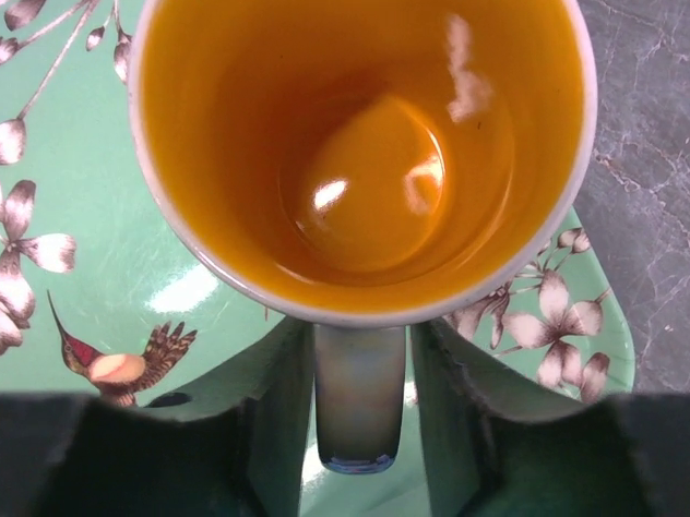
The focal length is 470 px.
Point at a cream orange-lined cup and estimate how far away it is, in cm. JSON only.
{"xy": [365, 135], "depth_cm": 14.6}
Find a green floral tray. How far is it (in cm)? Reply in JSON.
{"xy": [47, 283], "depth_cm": 20.4}
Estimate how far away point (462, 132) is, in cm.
13.3
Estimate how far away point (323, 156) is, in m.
0.15
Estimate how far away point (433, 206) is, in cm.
14.6
